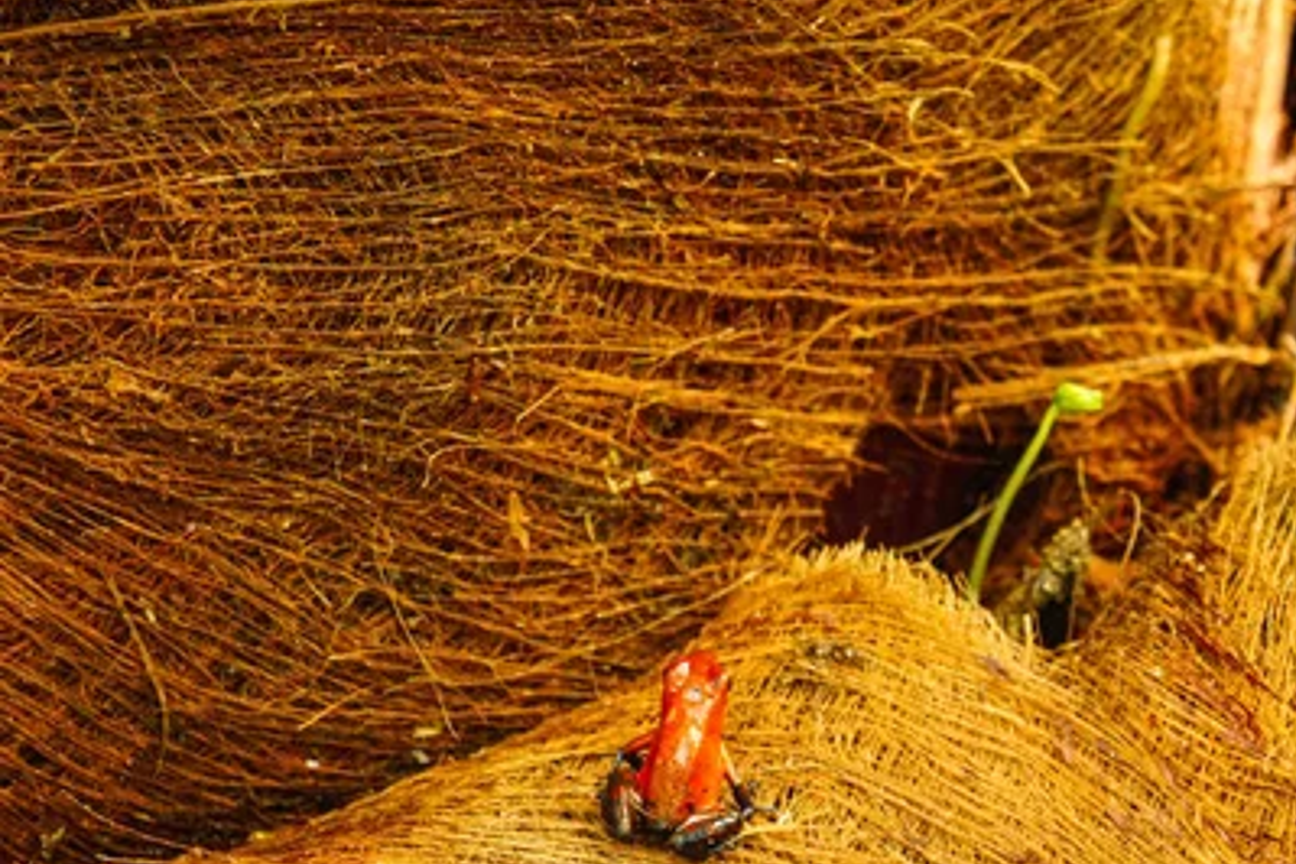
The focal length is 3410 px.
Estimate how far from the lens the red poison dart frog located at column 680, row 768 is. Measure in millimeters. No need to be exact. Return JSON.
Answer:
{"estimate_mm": 310}
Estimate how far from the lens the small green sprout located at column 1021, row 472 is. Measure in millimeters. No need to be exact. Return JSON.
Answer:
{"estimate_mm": 365}
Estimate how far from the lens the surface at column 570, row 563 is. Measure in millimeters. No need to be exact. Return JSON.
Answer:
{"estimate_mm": 347}
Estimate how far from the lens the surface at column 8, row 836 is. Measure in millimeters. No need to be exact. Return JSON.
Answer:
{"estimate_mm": 325}
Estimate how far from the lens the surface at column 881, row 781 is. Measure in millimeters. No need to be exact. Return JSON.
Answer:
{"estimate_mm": 317}
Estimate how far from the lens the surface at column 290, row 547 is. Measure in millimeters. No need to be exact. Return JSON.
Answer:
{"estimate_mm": 329}
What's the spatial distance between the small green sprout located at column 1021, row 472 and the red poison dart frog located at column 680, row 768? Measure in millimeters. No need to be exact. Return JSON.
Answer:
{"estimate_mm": 69}
